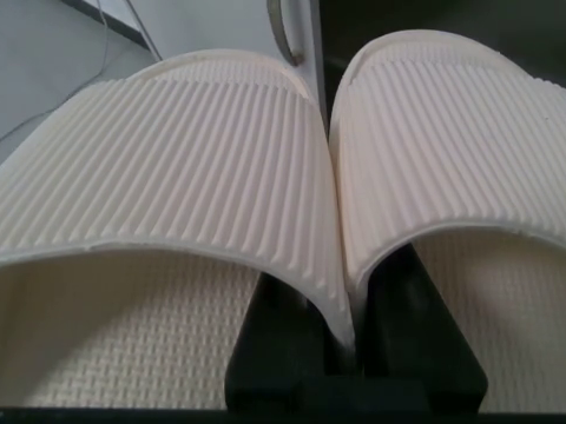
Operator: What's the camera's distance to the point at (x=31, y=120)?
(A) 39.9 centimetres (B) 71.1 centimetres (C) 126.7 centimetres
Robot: C
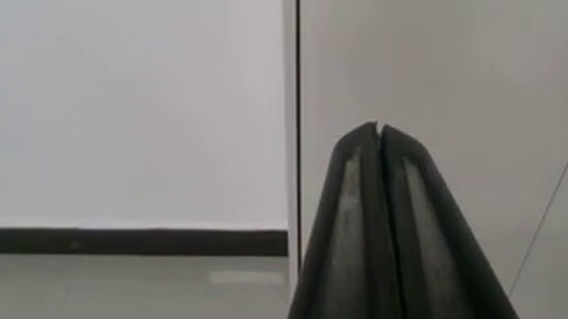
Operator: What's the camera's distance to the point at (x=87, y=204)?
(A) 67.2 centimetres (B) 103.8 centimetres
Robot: B
